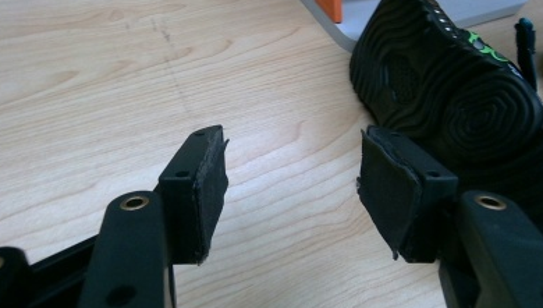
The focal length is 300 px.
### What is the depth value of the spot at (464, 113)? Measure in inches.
Roughly 5.6 in

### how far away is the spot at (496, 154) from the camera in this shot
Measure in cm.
Roughly 13.0 cm

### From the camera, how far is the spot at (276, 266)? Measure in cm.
Roughly 15.9 cm

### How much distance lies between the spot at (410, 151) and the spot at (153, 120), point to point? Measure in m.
Roughly 0.164 m

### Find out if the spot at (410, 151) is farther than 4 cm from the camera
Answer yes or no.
Yes

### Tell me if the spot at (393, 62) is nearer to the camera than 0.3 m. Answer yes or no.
Yes

